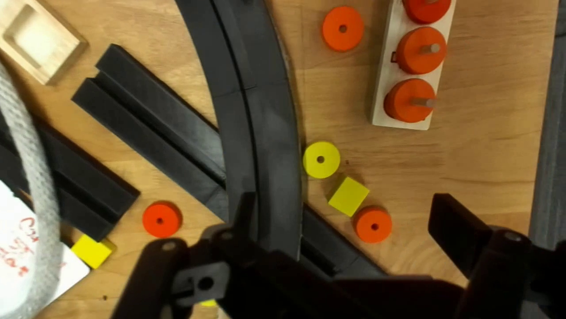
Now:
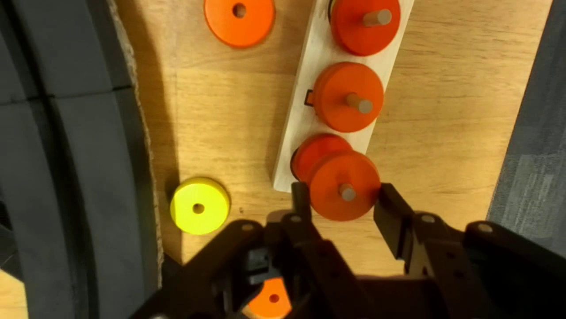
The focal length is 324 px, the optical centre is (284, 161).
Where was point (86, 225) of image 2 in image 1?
[264, 163]
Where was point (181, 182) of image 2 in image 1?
[307, 144]
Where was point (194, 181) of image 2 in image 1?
[317, 141]
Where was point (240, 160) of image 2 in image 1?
[345, 125]
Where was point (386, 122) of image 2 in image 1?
[445, 89]
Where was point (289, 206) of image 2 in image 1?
[381, 157]
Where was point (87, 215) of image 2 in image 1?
[267, 156]
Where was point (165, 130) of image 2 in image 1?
[297, 110]
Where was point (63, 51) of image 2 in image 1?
[259, 61]
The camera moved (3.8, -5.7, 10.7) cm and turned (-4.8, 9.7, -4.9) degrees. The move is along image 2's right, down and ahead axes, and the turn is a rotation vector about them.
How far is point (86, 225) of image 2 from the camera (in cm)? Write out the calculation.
In image 1: (264, 163)
Lens distortion: small
With the camera's turn undone = (264, 163) rotated by (4.8, -9.7, 4.9) degrees = (209, 131)
Disparity in x = 209 - 86 = 123 px
Pixels from centre = 209 - 284 = -75 px
Depth = (focal length × move right - pixels from centre × move ahead) / disparity = (324 × 3.8 - (-75) × 10.7) / 123 = (1231.2 - (-802.5)) / 123 = 2033.7 / 123 = 16.5 cm
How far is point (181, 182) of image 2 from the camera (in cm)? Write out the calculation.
In image 1: (307, 144)
Lens distortion: small
With the camera's turn undone = (307, 144) rotated by (4.8, -9.7, 4.9) degrees = (255, 116)
Disparity in x = 255 - 181 = 74 px
Pixels from centre = 255 - 284 = -29 px
Depth = (focal length × move right - pixels from centre × move ahead) / disparity = (324 × 3.8 - (-29) × 10.7) / 74 = (1231.2 - (-310.3)) / 74 = 1541.5 / 74 = 20.8 cm
